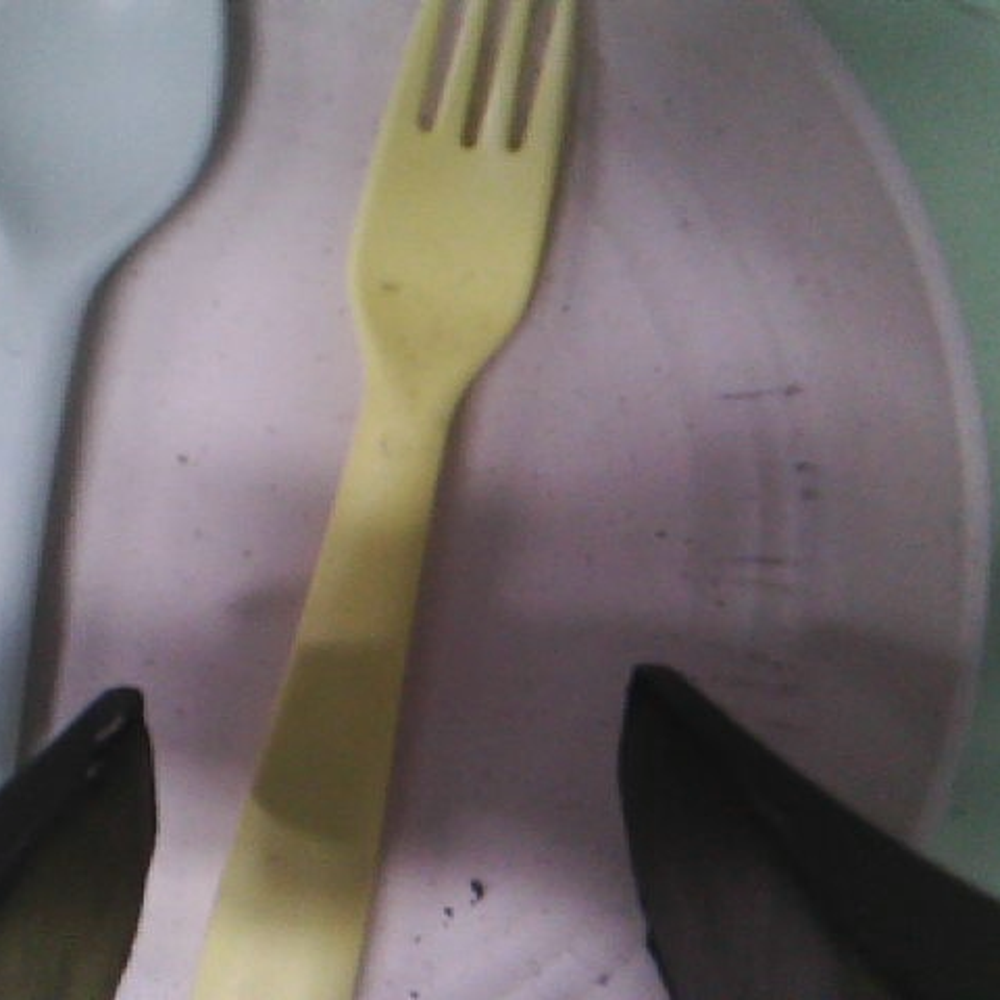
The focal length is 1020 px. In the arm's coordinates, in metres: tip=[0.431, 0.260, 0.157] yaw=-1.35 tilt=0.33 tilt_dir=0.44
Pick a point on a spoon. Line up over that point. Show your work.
Spoon: pixel (98, 92)
Spot straight below the gripper: (421, 693)
Gap right in the image ≈ -0.039 m
Gap up in the image ≈ 0.082 m
Image right, in the arm's axes = (cos(yaw), sin(yaw)) = (cos(-1.35), sin(-1.35)) = (0.219, -0.976)
Image up, in the arm's axes = (-sin(yaw), cos(yaw)) = (0.976, 0.219)
Move = gap right * image right + gap up * image up = -0.039 * (0.219, -0.976) + 0.082 * (0.976, 0.219) = (0.071, 0.056) m
New position = tip + move = (0.431, 0.260) + (0.071, 0.056) = (0.502, 0.316) m
Distance to move = sqrt(0.071^2 + 0.056^2) = 0.090 m
Already lined up (within 0.02 m)? 0.090 >= 0.02, so no
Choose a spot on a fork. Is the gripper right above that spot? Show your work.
Fork: pixel (459, 192)
Spot straight below the gripper: (421, 693)
Gap right in the image ≈ 0.007 m
Gap up in the image ≈ 0.068 m
Image right, in the arm's axes = (cos(yaw), sin(yaw)) = (cos(-1.35), sin(-1.35)) = (0.219, -0.976)
Image up, in the arm's axes = (-sin(yaw), cos(yaw)) = (0.976, 0.219)
Move = gap right * image right + gap up * image up = 0.007 * (0.219, -0.976) + 0.068 * (0.976, 0.219) = (0.068, 0.008) m
New position = tip + move = (0.431, 0.260) + (0.068, 0.008) = (0.499, 0.268) m
Distance to move = sqrt(0.068^2 + 0.008^2) = 0.068 m
Lined up (within 0.02 m)? 0.068 >= 0.02, so no
